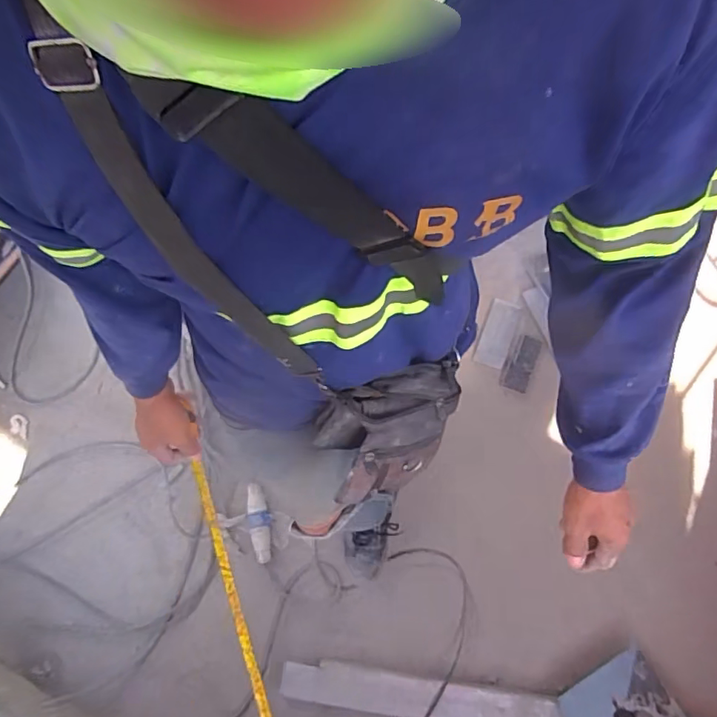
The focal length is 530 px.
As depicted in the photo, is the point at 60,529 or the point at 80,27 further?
the point at 60,529

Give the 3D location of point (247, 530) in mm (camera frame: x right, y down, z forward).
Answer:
(-284, 442, 1347)

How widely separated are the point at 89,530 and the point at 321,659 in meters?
0.691

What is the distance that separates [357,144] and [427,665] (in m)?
1.279

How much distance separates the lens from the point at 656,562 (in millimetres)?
1300

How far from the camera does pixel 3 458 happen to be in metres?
1.456

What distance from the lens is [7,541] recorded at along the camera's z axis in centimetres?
138.4

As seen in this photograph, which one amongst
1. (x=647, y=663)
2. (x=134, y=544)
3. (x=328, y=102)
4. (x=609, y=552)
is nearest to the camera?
(x=328, y=102)

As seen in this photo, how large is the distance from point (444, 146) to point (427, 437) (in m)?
0.422

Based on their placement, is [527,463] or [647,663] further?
[527,463]

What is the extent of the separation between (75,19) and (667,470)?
5.148 ft

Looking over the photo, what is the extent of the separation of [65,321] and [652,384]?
157.4 centimetres

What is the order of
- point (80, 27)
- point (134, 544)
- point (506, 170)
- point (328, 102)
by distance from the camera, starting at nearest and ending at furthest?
point (80, 27) → point (328, 102) → point (506, 170) → point (134, 544)

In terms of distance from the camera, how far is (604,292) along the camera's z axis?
457 mm

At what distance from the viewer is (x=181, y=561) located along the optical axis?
132.3cm

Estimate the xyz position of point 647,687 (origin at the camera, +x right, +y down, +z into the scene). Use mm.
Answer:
(639, 728, 1160)

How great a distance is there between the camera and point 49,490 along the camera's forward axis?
1430mm

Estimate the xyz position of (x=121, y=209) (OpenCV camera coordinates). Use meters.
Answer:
(-0.119, -0.075, 0.266)

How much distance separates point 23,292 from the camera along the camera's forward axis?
1.616 metres

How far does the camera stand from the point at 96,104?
0.720 feet

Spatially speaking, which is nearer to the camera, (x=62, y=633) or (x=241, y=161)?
(x=241, y=161)

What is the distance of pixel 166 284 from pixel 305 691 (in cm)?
117.6

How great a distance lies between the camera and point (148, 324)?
0.557 metres
